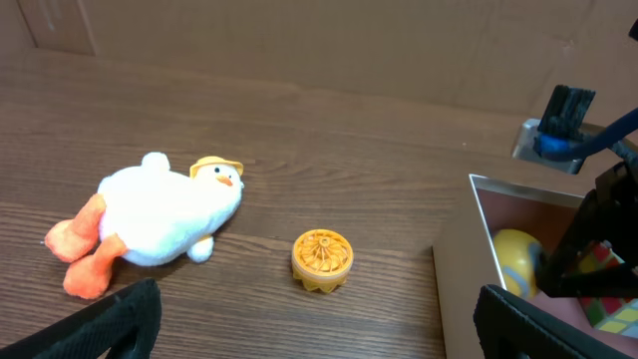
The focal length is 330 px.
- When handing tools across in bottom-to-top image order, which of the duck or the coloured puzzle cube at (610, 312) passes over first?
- The coloured puzzle cube
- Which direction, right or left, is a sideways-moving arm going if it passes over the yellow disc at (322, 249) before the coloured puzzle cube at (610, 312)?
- Right
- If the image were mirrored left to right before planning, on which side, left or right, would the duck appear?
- Right
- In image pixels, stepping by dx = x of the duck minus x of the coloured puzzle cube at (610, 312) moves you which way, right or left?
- Left
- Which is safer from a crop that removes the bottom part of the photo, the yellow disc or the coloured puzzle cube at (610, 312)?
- The yellow disc
